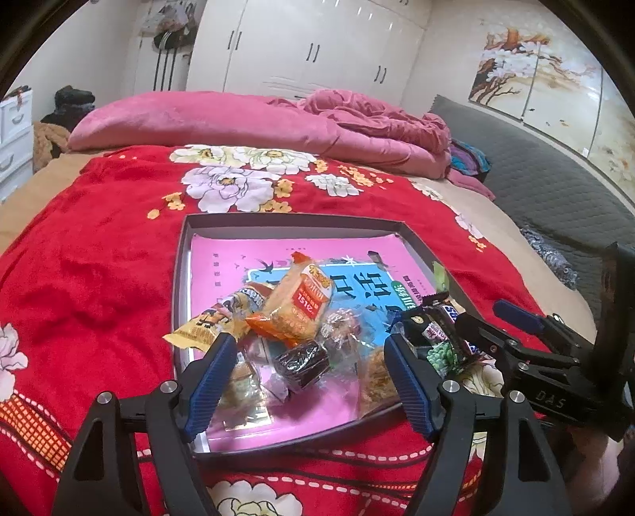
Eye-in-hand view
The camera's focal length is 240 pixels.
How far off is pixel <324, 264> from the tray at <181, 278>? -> about 6.0 in
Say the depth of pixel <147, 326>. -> about 6.4 in
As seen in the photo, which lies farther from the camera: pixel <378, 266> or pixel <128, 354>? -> pixel <378, 266>
